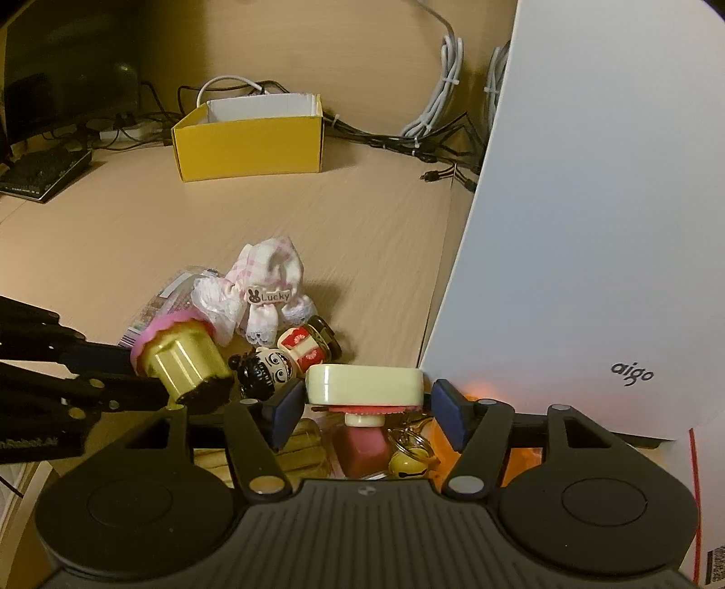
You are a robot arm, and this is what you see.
what depth is the surface at 374,380 at
(1) 2.4 inches (2) 10.9 inches (3) 5.1 inches (4) 1.1 inches
=> (3) 5.1 inches
what depth is the surface at 279,27 at
(1) 15.7 inches (2) 10.8 inches
=> (1) 15.7 inches
what depth is the surface at 457,565 at
(1) 0.3 inches (2) 1.4 inches (3) 0.6 inches (4) 0.1 inches
=> (2) 1.4 inches
what depth is the surface at 328,209 at
(1) 32.1 inches (2) 153.8 inches (3) 70.3 inches (4) 14.7 inches
=> (4) 14.7 inches
what depth is the surface at 154,123 at
(1) 14.8 inches (2) 21.0 inches (3) 10.4 inches
=> (2) 21.0 inches
what depth is the surface at 175,71 at
(1) 18.1 inches (2) 101.1 inches (3) 57.0 inches (4) 32.1 inches
=> (1) 18.1 inches
